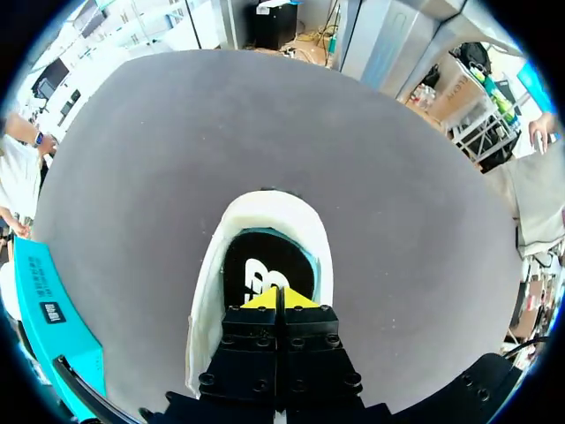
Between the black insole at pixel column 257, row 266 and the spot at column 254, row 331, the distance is 1.9 inches.
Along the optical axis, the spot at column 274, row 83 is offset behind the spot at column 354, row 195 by 1.7 inches.
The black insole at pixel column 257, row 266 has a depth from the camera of 4.5 inches.
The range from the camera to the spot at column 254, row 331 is 2.7 inches.
